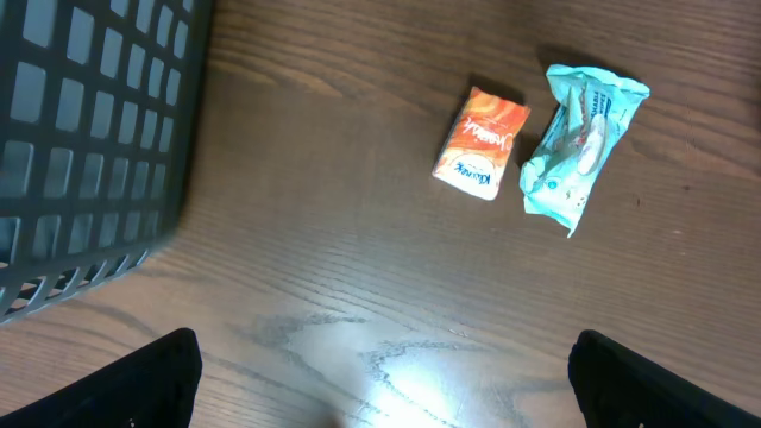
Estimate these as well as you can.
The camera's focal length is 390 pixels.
- Camera view: the teal packet at (601, 96) left or right of the gripper?
= right
- Camera view: the orange packet at (471, 164) left or right of the gripper?
= right
- If the end effector travels 0.5m straight along where it's pointed, does it stop short of the teal packet at (601, 96)?
= no
- Distance from the jaw tips to the orange packet at (471, 164) along the approach axis in metres? Round it. Number only.
= 0.20
